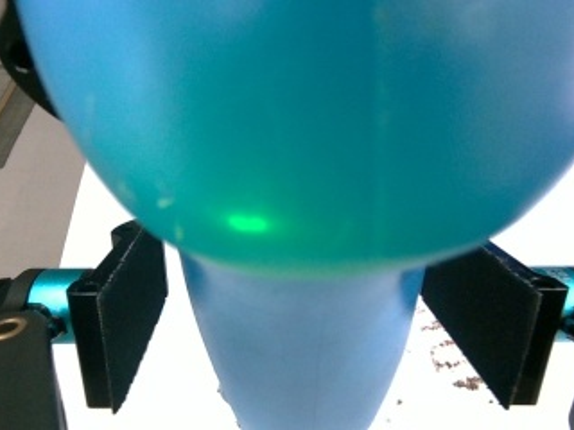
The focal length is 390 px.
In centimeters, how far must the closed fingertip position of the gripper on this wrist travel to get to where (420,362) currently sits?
15.2

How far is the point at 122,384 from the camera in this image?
7.3 cm

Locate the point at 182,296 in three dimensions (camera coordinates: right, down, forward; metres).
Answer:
(-0.066, 0.051, 0.239)

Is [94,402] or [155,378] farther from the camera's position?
[155,378]

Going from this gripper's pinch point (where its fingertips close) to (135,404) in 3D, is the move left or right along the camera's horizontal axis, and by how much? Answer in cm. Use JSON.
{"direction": "left", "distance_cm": 8.0}

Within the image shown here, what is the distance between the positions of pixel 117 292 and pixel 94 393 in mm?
18

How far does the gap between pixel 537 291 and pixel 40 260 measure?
1.08 metres

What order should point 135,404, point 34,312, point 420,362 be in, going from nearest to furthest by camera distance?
point 34,312
point 135,404
point 420,362

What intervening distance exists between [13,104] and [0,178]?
0.36 meters

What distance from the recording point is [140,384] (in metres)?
0.21

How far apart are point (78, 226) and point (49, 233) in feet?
2.75

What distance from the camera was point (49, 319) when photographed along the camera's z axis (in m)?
0.07

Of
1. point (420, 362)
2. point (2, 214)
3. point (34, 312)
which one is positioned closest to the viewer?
point (34, 312)

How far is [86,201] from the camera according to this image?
282 mm

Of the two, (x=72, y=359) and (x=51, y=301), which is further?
(x=72, y=359)

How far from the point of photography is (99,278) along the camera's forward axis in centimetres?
6.9

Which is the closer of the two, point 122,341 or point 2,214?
point 122,341

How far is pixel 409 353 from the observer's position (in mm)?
225

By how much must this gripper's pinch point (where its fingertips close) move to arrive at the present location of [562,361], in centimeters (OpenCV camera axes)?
(15.1, 7.4, 11.4)

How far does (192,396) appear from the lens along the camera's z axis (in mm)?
205

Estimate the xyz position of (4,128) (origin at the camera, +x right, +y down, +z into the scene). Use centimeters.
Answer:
(-92.7, -28.7, 119.5)

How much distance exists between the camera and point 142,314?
0.08 m

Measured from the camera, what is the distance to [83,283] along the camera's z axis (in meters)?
0.07

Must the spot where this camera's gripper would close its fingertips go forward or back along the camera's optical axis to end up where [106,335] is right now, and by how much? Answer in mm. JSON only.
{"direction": "back", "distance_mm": 46}

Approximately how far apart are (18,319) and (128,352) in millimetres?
22

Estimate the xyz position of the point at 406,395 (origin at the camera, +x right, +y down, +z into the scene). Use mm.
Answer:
(62, 95, 211)

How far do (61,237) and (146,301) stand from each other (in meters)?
1.03
